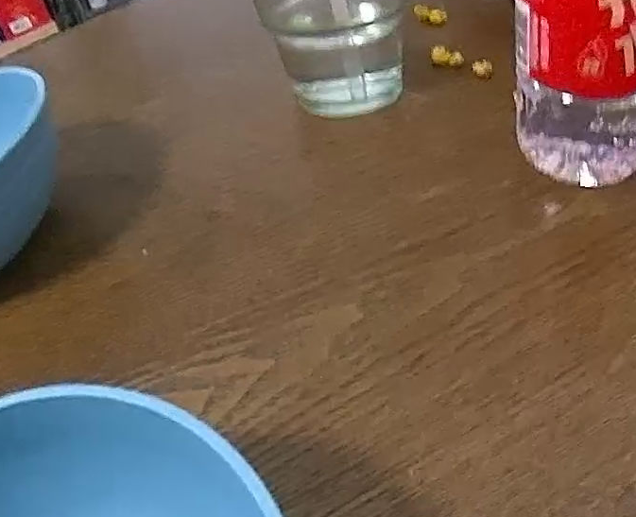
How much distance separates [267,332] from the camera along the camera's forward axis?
279mm

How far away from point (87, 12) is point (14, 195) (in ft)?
5.932

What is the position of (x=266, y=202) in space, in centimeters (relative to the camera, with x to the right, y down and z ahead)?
(-2.4, -2.7, 33.8)

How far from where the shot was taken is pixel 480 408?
0.780 ft

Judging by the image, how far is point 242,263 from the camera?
310mm

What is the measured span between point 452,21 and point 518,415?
12.22 inches

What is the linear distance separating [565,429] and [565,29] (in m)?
0.157

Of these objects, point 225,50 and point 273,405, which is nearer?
point 273,405

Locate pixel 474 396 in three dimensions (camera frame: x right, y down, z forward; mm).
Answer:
(56, 47, 242)

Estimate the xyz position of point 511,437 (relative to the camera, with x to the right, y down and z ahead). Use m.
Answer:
(0.066, 0.058, 0.227)

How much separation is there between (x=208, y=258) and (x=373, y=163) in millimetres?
95

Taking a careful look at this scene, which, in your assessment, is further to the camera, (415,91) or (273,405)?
(415,91)

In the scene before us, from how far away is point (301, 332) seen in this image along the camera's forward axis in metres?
0.276

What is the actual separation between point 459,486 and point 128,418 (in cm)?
11.3

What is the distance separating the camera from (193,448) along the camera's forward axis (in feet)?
0.514

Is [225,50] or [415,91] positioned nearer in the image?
[415,91]

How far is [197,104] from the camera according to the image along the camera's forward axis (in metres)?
0.422

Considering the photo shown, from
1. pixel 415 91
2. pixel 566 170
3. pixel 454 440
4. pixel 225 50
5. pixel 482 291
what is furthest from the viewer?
pixel 225 50

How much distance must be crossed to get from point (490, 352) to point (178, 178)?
19.4 cm

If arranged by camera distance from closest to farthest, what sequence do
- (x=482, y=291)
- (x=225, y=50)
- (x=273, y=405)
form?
(x=273, y=405), (x=482, y=291), (x=225, y=50)

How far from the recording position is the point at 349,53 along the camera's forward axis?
357mm

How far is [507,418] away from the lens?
233 mm

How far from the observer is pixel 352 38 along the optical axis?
350mm
